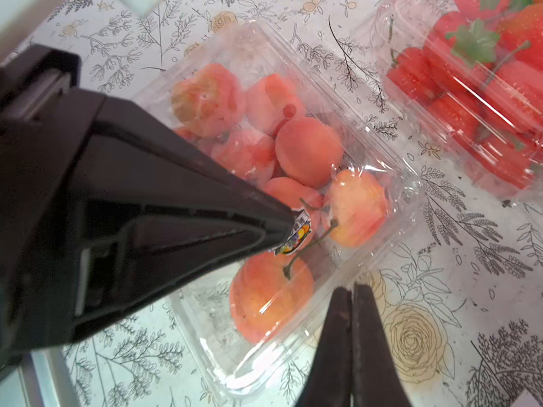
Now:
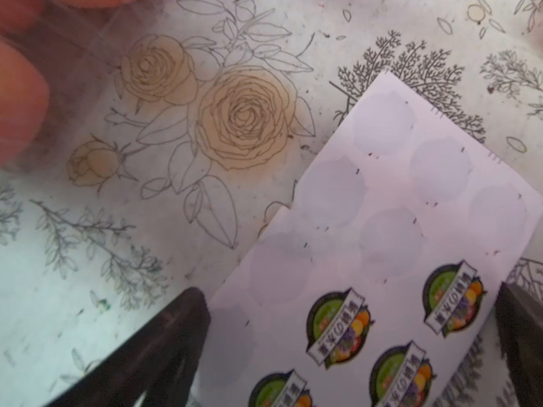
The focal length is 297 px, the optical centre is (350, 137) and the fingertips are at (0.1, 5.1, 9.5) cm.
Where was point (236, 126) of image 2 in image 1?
[404, 347]
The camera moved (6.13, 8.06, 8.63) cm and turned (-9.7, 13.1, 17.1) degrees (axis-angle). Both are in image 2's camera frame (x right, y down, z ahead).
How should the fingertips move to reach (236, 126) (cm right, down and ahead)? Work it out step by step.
Same point in image 1: (404, 347)
Lens distortion: small
Corrected for the turn = (404, 347) rotated by (9.7, -13.1, -17.1) degrees = (380, 262)
Shift in x = 380 - 236 = 144 px
Pixels from centre = 380 - 350 = 30 px
Depth = (focal length * move right - pixels from centre * move ahead) / shift = (297 * 6.13 - 30 * 8.63) / 144 = (1820.61 - 258.9) / 144 = 1561.71 / 144 = 10.8 cm
Right of the camera = (x - centre x) * depth / focal length = (236 - 350) * 10.8 / 297 = -4.1 cm
Down from the camera = (y - centre y) * depth / focal length = (126 - 137) * 10.8 / 297 = -0.4 cm
Offset = (right, down, depth) - fingertips = (-4.1, -0.4, 10.8) - (0.1, 5.1, 9.5) = (-4.2, -5.5, 1.3) cm
Between the fingers? no
